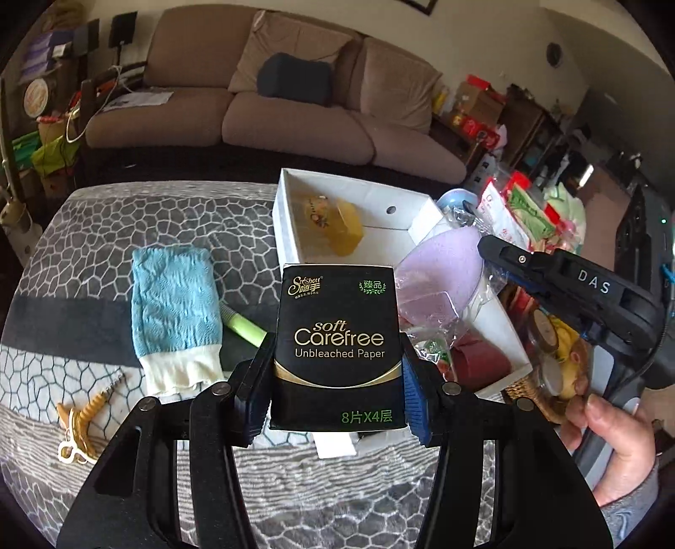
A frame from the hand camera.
How wide does the hand have to open to take the black tissue pack? A rough figure will do.

5 centimetres

I want to know how far the white cardboard box at <390, 235> is from the camera. A rough figure will do.

53 centimetres

